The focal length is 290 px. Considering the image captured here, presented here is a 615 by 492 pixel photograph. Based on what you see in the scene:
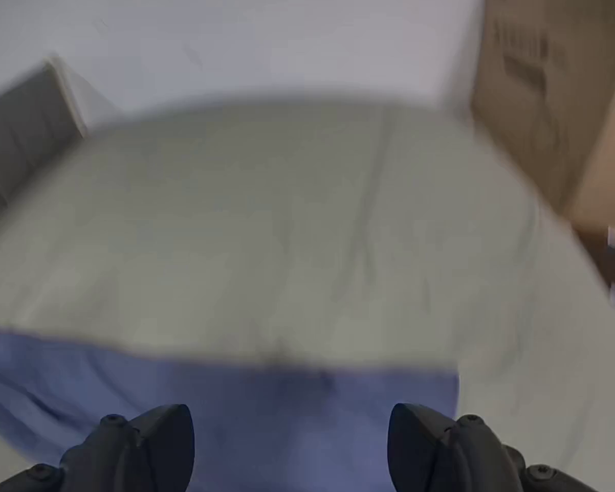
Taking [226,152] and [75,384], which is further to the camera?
[226,152]

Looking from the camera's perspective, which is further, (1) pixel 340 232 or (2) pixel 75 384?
(1) pixel 340 232

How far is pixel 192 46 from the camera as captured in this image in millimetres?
799

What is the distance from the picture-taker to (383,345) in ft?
0.945

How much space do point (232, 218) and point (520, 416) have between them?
0.466m

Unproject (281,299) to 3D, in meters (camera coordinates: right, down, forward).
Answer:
(-0.030, 0.062, 0.331)

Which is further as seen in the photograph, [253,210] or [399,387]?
[253,210]

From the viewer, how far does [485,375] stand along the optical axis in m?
0.261

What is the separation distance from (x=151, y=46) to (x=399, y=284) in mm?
1099

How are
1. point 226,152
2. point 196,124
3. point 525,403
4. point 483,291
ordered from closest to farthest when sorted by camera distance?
point 525,403 → point 483,291 → point 226,152 → point 196,124

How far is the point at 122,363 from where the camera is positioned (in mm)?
263

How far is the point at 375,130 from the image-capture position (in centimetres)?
69.9

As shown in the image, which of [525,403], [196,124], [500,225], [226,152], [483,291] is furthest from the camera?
[196,124]

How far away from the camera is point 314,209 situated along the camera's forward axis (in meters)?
0.450

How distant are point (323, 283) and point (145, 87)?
1.063 metres

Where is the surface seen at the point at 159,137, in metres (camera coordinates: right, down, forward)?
(-0.417, -0.325, 0.738)

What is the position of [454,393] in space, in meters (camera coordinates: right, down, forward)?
(0.153, 0.145, 0.247)

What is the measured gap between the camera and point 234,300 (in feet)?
1.081

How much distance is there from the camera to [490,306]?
32.5 cm

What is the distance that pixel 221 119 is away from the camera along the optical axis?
0.793 meters

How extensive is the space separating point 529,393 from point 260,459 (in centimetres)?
30.1

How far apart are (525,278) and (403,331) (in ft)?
0.774

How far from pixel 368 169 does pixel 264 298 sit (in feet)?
1.130
